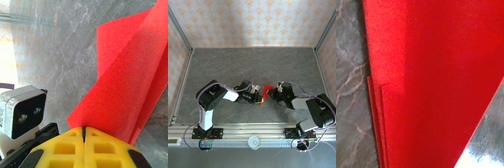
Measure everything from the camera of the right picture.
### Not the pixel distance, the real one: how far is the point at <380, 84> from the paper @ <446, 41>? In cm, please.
2.3 centimetres

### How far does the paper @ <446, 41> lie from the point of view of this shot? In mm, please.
71 millimetres

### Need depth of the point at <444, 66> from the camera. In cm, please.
7.3 centimetres

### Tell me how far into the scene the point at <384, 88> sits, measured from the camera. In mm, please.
71 millimetres

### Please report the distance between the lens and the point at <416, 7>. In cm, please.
6.8 centimetres

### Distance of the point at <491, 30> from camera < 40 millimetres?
no

